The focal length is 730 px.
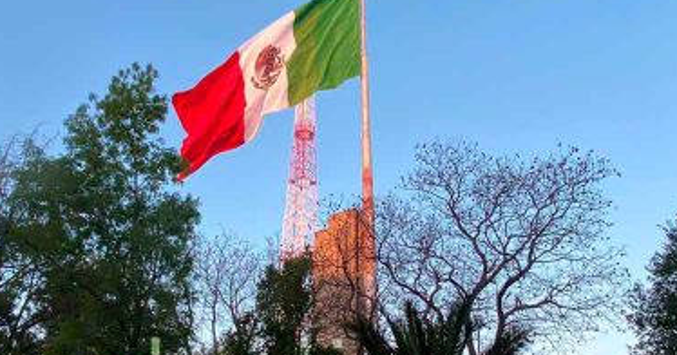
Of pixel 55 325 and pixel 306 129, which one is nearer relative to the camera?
pixel 55 325

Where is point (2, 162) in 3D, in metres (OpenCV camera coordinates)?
(-9.48, -0.44, 20.14)

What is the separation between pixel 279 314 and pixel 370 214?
9.28 m

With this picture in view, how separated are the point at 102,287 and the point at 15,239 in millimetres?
3060

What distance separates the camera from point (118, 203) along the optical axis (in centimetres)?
1708

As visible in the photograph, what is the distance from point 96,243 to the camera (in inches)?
670

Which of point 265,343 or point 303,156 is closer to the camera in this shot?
point 265,343

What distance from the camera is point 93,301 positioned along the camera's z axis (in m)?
16.6

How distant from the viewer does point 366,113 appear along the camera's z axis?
16.8m

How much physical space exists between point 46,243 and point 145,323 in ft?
10.1

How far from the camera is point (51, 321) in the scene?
1989cm

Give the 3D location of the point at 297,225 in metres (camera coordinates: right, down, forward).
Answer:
(-2.06, 2.40, 36.67)

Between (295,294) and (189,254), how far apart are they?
6916mm

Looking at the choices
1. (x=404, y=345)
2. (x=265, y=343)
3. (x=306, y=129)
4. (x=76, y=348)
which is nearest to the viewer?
(x=404, y=345)

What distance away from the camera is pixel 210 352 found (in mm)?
24082

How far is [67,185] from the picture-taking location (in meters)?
16.8

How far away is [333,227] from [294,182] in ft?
53.1

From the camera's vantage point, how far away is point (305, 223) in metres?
36.6

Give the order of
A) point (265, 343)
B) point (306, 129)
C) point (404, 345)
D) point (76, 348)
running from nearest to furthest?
1. point (404, 345)
2. point (76, 348)
3. point (265, 343)
4. point (306, 129)

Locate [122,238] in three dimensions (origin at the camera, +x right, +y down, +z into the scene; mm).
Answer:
(-5051, 1411, 16799)

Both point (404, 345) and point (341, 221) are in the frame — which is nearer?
point (404, 345)

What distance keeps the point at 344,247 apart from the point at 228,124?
4.30 metres

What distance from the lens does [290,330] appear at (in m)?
24.2
